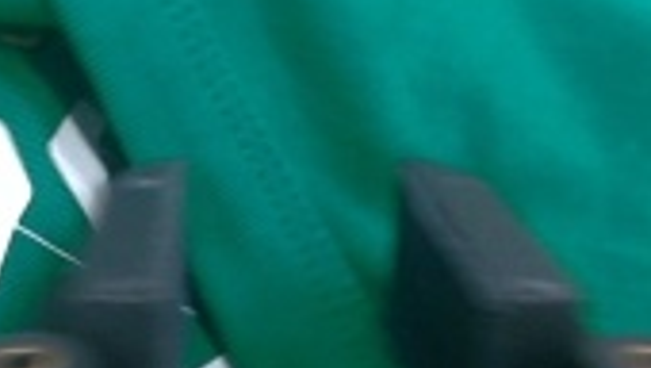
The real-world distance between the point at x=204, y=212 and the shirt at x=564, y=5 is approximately 0.068m.
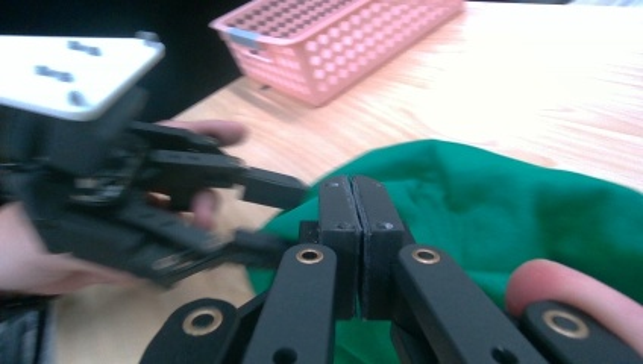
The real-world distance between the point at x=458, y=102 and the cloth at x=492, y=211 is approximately 0.141m.
